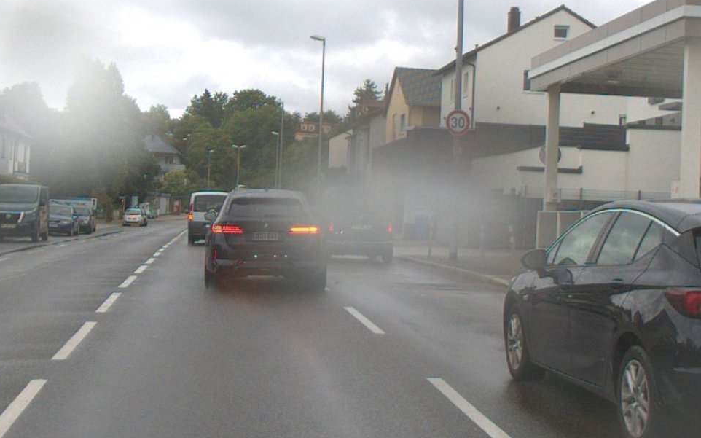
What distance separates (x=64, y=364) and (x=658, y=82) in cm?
2530

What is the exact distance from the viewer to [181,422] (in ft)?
24.8

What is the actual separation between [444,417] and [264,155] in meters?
9.50

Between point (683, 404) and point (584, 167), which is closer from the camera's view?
point (683, 404)

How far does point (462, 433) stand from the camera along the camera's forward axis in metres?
7.45

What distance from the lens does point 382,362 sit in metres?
10.3

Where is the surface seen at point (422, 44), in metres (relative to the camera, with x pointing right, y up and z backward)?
(1.70, 4.00, -28.38)

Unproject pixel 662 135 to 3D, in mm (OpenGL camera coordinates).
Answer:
(10607, 2733, -41174)

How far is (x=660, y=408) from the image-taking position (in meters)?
6.83

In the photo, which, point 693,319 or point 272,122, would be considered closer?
point 693,319

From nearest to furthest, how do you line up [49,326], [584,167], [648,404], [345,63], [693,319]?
[693,319], [648,404], [49,326], [345,63], [584,167]

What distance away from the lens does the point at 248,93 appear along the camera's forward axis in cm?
1704

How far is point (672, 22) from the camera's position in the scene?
76.7 ft

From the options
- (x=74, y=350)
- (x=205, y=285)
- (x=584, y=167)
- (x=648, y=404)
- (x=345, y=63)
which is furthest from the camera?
(x=584, y=167)

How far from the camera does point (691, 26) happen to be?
22.6 metres

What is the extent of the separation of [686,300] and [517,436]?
1.40 m

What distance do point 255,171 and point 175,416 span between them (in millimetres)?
9804

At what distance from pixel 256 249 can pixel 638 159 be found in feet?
88.8

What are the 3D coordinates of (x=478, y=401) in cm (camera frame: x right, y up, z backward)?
(90, -122, -848)

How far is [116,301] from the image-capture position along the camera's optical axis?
1533 centimetres

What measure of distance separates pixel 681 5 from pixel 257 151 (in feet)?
32.8

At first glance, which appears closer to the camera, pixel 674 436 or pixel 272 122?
pixel 674 436

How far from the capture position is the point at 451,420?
7.89 m
